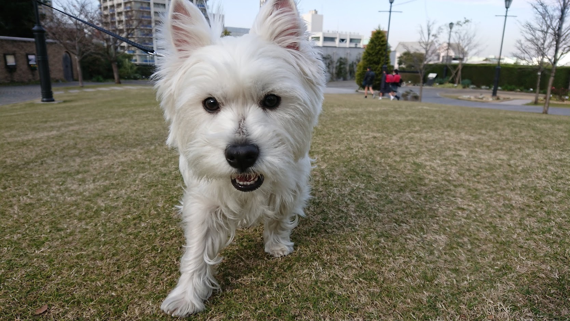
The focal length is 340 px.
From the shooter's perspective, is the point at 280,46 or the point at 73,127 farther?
the point at 73,127

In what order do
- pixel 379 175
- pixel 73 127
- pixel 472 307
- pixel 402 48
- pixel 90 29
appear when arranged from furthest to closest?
1. pixel 402 48
2. pixel 90 29
3. pixel 73 127
4. pixel 379 175
5. pixel 472 307

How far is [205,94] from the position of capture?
1883mm

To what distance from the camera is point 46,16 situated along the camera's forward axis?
28.7 m

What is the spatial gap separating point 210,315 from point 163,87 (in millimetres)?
1414

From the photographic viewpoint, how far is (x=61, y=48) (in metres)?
32.4

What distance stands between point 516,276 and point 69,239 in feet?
10.2

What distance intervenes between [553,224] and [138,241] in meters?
3.28

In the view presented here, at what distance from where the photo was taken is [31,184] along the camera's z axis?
12.1 ft

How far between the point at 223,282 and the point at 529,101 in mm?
27523

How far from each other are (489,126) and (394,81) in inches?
540

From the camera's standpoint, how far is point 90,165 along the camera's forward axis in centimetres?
441

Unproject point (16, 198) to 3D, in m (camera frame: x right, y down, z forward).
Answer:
(-2.63, 0.37, 3.29)

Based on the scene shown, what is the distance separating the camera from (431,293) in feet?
6.47

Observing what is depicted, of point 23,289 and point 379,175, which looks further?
point 379,175

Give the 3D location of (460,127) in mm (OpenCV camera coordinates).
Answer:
(3576, -672, 6848)

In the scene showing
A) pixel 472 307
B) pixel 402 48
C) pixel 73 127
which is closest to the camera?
pixel 472 307

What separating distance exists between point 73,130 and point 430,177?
6679 mm

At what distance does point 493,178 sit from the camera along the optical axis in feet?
12.5

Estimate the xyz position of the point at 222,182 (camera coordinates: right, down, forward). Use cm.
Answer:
(-36, 13, 196)

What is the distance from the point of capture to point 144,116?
28.8 ft

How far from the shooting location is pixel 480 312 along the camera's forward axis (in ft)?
5.96

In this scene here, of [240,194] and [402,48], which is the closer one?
[240,194]
